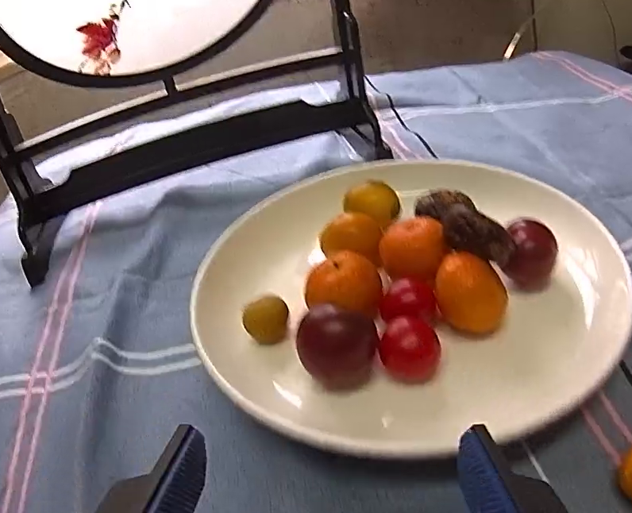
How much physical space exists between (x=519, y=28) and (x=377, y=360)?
3.845 ft

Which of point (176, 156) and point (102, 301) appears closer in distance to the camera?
point (102, 301)

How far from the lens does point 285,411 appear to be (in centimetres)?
22.1

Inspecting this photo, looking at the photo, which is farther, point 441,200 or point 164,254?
point 164,254

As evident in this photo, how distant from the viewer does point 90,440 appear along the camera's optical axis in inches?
8.89

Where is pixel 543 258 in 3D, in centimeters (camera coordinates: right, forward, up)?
(13.0, 25.9, 0.1)

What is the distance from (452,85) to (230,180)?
0.346m

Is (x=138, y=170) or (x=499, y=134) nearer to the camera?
(x=138, y=170)

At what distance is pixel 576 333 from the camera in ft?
0.777

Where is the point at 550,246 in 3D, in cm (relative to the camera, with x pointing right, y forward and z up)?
(13.5, 26.0, 0.8)

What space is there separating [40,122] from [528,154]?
110.3 centimetres

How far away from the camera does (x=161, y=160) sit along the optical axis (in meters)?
0.450

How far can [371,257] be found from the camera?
0.991 feet

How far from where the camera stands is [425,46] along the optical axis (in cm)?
112.1

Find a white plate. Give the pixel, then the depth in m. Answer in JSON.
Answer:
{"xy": [576, 347], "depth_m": 0.227}

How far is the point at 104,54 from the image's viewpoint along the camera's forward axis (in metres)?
0.383

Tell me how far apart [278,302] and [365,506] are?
0.123 metres

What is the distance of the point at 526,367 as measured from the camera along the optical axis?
0.755ft
